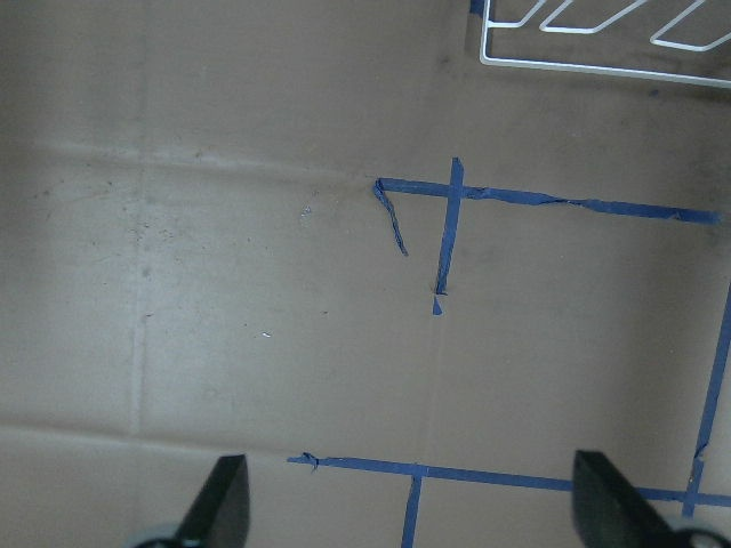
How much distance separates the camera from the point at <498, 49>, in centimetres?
41.1 cm
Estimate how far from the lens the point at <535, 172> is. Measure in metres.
0.425 m
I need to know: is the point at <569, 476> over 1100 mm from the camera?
no
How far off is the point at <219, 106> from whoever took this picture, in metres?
0.420 m
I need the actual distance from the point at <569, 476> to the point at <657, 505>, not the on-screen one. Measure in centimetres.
8.3 cm
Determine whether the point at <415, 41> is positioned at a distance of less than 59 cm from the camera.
yes
